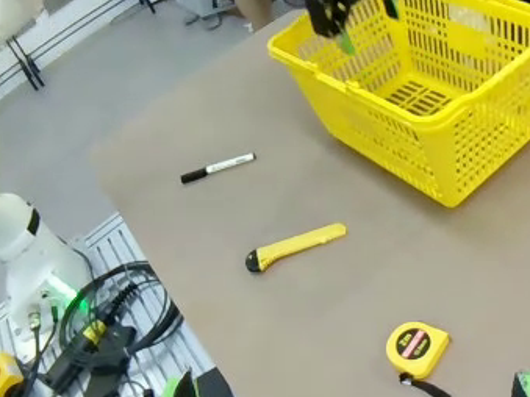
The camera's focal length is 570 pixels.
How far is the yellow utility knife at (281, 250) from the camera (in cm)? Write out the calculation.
Actual span ~ 14.3 cm
Opposite edges: (246, 266), (342, 224)
Span in the image = sqrt((342 - 246)**2 + (266 - 224)**2) = 105 px
Distance = focal length * actual span / span in the image = 570 * 14.3 / 105 = 77.6 cm
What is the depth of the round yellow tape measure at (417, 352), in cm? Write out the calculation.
Actual span ~ 7.4 cm
Opposite edges: (417, 322), (419, 388)
Span in the image = sqrt((419 - 417)**2 + (388 - 322)**2) = 66 px
Distance = focal length * actual span / span in the image = 570 * 7.4 / 66 = 63.9 cm
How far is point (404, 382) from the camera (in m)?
0.599
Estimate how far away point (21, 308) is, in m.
0.968
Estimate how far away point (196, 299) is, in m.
0.768
